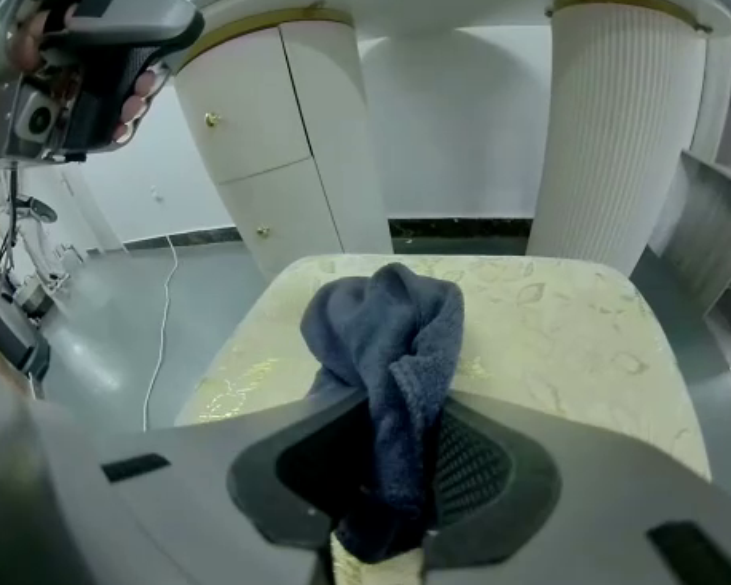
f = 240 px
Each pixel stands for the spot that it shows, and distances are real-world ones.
distance between pixel (x=361, y=232) and pixel (x=246, y=210): 25.7 centimeters
distance between pixel (x=262, y=378) and pixel (x=324, y=111): 43.0 centimeters
distance between pixel (x=612, y=342) and pixel (x=206, y=323): 116.7 centimeters
pixel (x=576, y=197) range from camera: 33.8 centimeters
